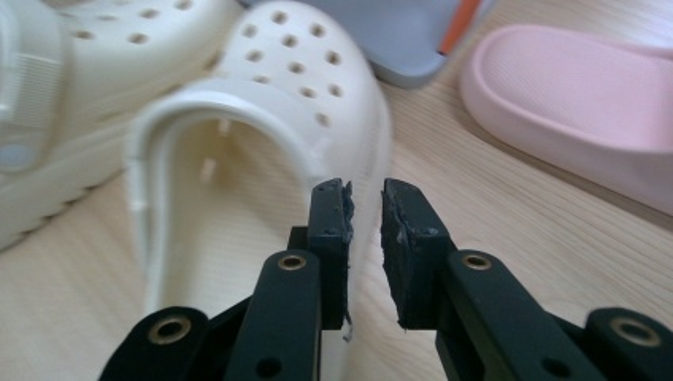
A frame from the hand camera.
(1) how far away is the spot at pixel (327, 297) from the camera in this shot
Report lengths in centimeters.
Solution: Around 7.9 cm
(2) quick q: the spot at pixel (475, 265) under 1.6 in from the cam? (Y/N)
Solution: N
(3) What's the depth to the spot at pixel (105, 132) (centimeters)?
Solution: Around 21.6 cm
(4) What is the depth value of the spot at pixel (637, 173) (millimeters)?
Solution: Around 182 mm
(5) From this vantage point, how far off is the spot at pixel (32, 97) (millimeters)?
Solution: Around 173 mm
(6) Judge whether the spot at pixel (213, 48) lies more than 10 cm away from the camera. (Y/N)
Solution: Y
